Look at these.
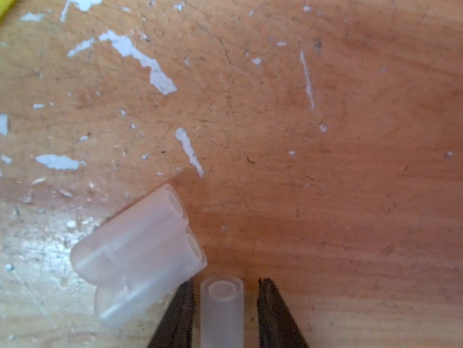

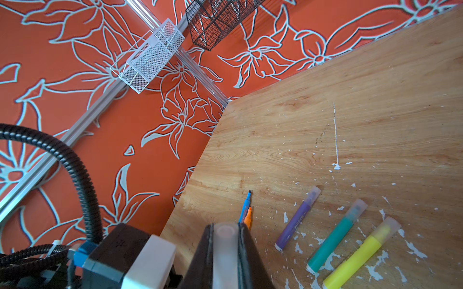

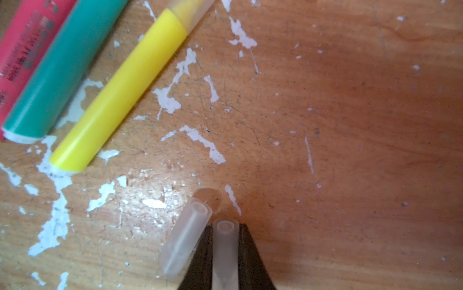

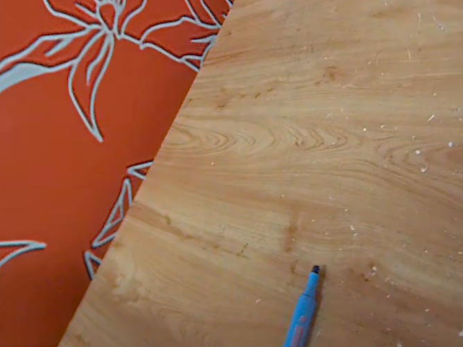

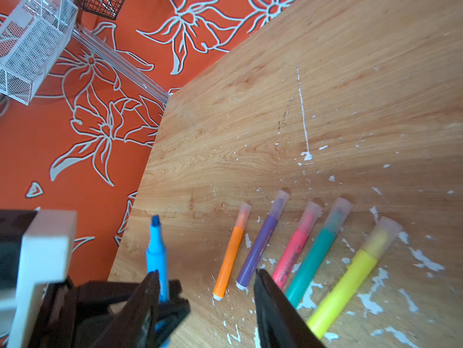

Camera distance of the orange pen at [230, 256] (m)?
0.291

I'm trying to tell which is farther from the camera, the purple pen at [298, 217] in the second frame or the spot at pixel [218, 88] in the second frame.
spot at pixel [218, 88] in the second frame

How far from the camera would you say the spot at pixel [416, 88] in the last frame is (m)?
0.232

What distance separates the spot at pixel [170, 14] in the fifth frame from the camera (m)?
0.517

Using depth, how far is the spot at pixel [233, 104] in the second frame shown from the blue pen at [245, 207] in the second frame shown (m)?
0.562

